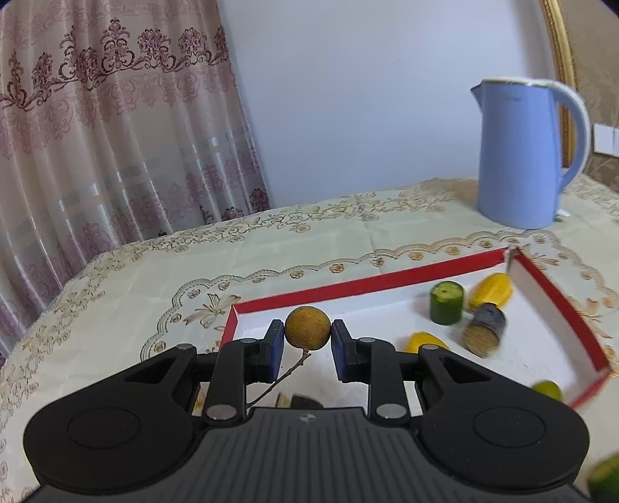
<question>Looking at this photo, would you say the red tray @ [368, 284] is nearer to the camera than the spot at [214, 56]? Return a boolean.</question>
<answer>true</answer>
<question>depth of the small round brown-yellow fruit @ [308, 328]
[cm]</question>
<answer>14.0 cm</answer>
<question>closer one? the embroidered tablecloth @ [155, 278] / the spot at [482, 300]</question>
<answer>the spot at [482, 300]</answer>
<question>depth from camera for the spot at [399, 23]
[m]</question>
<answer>0.784 m</answer>
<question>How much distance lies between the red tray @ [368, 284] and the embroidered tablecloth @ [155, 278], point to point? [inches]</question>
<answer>14.4 in</answer>
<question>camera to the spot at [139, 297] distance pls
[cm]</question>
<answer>41.1 cm</answer>
